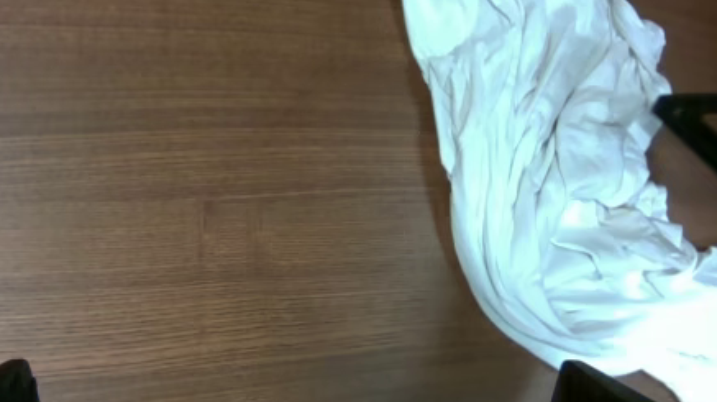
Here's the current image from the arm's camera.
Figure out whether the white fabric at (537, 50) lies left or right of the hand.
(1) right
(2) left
(1) right
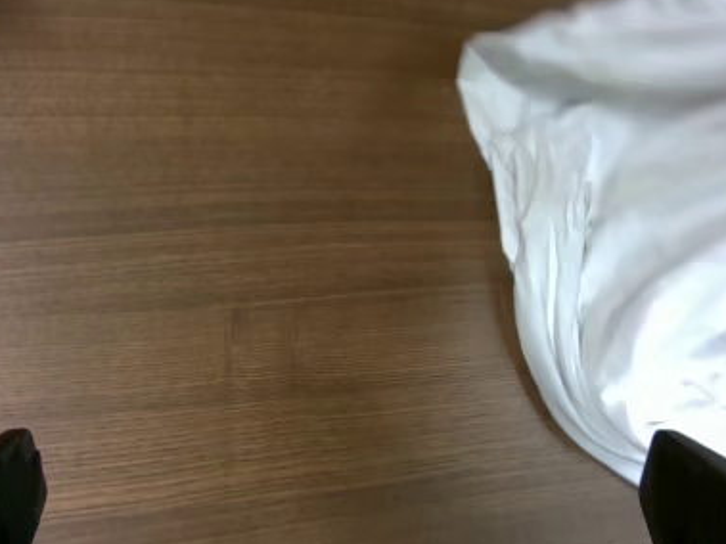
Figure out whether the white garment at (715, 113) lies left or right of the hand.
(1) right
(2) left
(1) right
